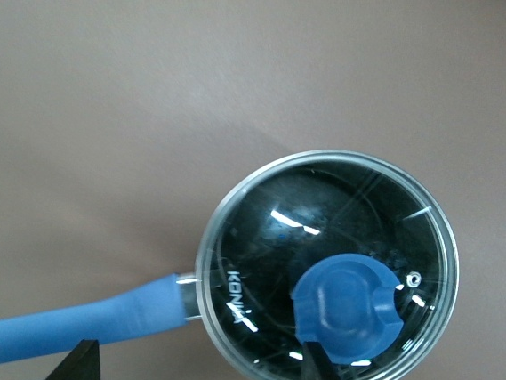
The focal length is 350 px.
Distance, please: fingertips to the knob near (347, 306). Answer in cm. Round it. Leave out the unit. 8
